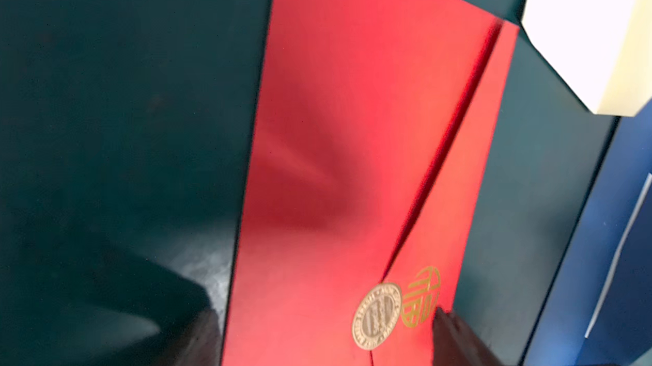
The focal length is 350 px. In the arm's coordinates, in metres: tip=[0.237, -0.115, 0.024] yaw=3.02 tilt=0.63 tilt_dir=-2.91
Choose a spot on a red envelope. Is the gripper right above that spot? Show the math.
Red envelope: pixel (386, 60)
Going straight down, the gripper lands at: (296, 294)
Error right in the image ≈ 0.034 m
Error up in the image ≈ 0.066 m
Image right, in the arm's axes = (cos(yaw), sin(yaw)) = (cos(3.02), sin(3.02)) = (-0.993, 0.121)
Image up, in the arm's axes = (-sin(yaw), cos(yaw)) = (-0.121, -0.993)
Move = error right × image right + error up × image up = 0.034 × (-0.993, 0.121) + 0.066 × (-0.121, -0.993) = (-0.042, -0.061) m
New position = tip + move = (0.237, -0.115) + (-0.042, -0.061) = (0.195, -0.176) m
Length of the move = √((-0.042)² + (-0.061)²) = 0.074 m
Lined up (within 0.02 m)? 0.074 ≥ 0.02, so no
